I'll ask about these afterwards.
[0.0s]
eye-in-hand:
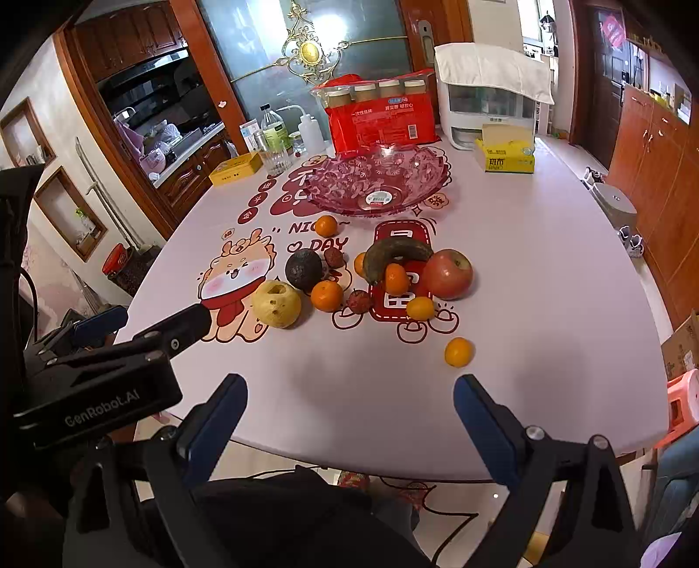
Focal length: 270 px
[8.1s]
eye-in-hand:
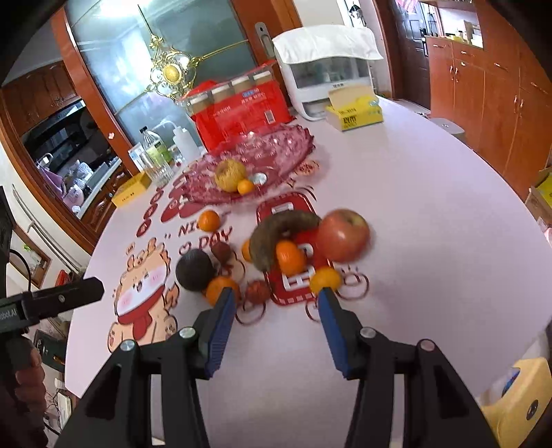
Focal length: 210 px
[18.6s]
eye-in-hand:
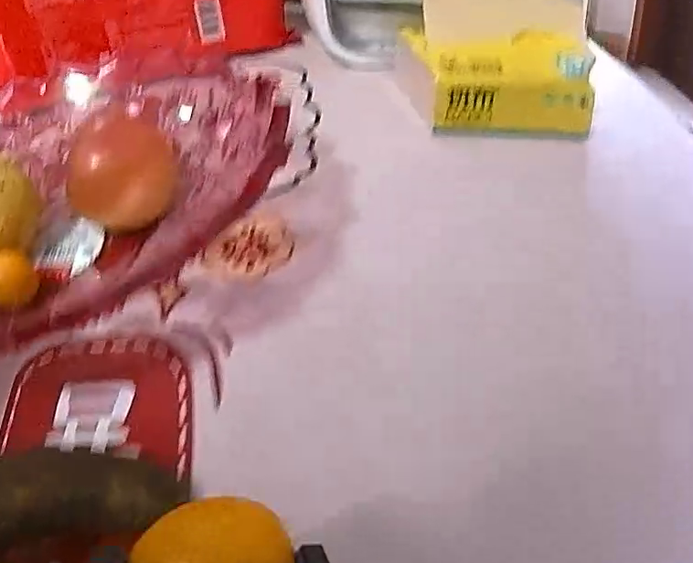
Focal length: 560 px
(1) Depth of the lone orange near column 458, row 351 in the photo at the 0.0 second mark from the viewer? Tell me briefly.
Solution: Around 11.2 inches.
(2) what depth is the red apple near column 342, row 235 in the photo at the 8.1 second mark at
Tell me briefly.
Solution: About 8.9 inches from the camera.
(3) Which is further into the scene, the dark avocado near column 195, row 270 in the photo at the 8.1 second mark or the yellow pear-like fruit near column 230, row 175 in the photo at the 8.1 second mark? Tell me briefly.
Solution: The yellow pear-like fruit lies farther out.
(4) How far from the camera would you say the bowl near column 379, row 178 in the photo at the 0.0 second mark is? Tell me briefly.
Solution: It's about 21.7 inches away.
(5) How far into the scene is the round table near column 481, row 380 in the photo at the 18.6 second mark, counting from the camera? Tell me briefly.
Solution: Depth: 9.7 inches.
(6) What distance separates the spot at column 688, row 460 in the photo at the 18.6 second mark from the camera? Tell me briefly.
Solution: About 8.8 inches.
